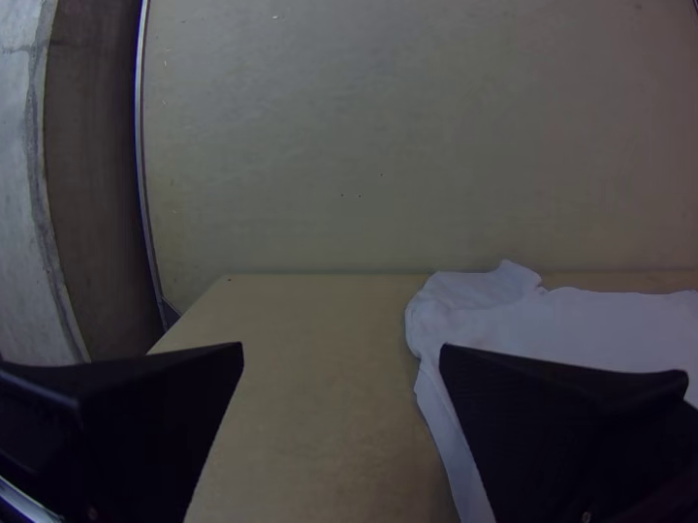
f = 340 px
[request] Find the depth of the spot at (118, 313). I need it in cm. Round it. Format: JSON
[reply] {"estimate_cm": 54}
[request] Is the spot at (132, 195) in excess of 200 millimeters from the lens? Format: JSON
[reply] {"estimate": true}
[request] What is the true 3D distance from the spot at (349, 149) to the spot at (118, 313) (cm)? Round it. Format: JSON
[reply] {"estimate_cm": 53}
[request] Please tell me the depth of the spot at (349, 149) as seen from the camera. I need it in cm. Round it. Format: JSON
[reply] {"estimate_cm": 53}
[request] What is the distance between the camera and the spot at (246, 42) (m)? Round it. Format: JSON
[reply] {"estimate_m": 0.46}
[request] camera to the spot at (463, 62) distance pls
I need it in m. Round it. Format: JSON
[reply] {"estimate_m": 0.47}
